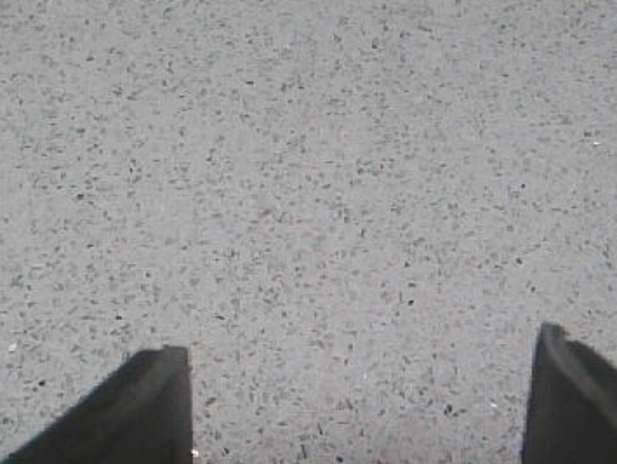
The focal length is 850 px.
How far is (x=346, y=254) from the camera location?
0.305m

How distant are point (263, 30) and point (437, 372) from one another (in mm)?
162

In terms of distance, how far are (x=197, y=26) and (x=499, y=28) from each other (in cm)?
12.8

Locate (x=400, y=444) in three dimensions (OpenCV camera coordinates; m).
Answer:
(0.029, 0.067, 0.273)

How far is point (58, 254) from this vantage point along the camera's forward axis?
0.305m

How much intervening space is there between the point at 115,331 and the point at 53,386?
0.026 meters

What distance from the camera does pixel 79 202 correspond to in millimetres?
316

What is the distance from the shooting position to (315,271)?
302 millimetres

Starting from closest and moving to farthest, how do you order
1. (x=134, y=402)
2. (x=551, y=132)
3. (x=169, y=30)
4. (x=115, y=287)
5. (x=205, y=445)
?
(x=134, y=402) < (x=205, y=445) < (x=115, y=287) < (x=551, y=132) < (x=169, y=30)

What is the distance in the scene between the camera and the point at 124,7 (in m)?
0.361

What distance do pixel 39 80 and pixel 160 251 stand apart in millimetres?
93

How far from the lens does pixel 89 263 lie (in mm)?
304

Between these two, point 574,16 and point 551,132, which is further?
point 574,16

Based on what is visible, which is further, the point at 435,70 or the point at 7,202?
the point at 435,70

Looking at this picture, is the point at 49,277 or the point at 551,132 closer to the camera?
the point at 49,277

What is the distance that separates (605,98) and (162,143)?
0.178 metres

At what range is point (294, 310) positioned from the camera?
11.61 inches

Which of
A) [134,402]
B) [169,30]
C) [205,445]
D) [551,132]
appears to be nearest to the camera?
[134,402]

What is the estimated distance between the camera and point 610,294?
298mm

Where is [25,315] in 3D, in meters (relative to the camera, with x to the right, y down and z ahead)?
(-0.094, 0.028, 0.294)

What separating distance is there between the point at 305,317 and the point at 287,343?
0.011 metres

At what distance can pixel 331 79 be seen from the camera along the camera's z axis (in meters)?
0.344

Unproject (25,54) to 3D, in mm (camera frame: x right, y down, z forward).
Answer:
(-113, -71, 348)
